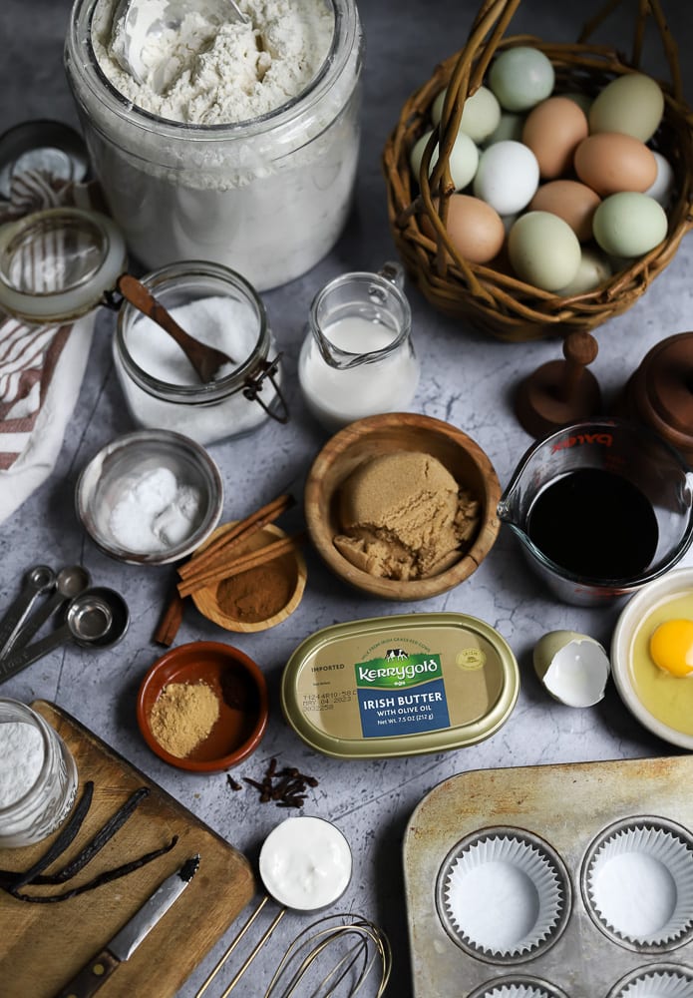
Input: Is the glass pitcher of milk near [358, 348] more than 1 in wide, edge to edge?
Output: yes
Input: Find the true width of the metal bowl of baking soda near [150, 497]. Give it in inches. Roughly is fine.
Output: 4 in
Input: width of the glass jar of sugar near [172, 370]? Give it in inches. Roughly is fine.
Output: 5 in
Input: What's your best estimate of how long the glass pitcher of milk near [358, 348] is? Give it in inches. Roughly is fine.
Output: 4 in
